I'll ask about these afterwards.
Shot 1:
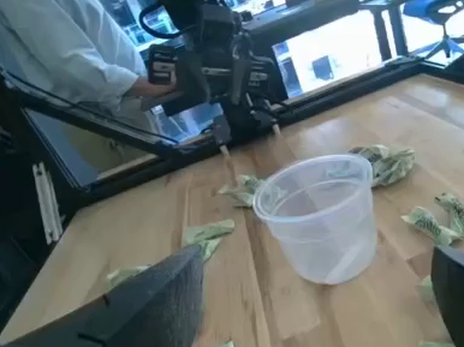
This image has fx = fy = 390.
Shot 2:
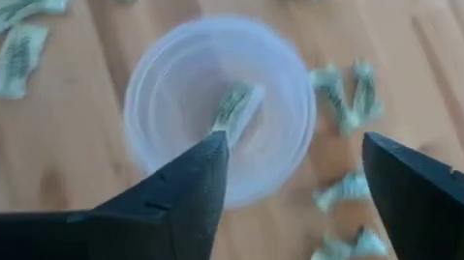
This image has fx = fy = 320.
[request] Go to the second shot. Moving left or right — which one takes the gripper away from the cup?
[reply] Right.
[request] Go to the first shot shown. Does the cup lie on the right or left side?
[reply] Right.
